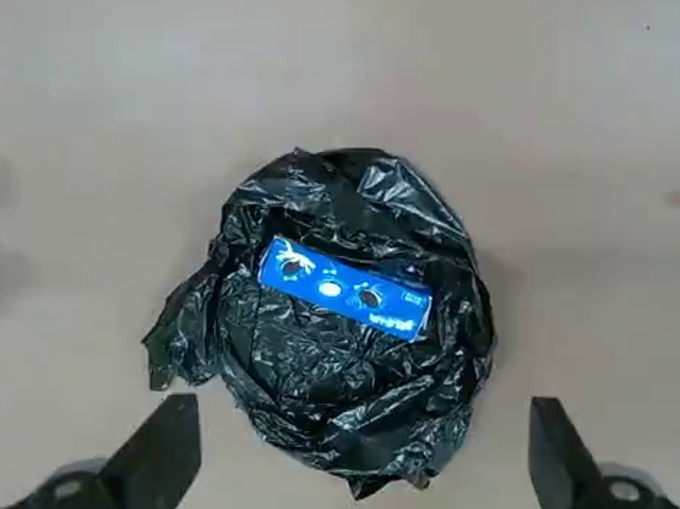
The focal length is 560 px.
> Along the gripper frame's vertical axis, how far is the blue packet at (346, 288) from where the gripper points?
For the arm to point straight at the blue packet at (346, 288), its up/down shift in the gripper's frame is 7.0cm down.
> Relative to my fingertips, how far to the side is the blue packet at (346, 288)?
The horizontal offset in the image from the tool tip to the blue packet at (346, 288) is 5.1cm to the left.
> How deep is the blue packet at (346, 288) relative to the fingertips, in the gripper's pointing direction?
Along the tool axis, the blue packet at (346, 288) sits beyond the tool tip by 41.8cm.
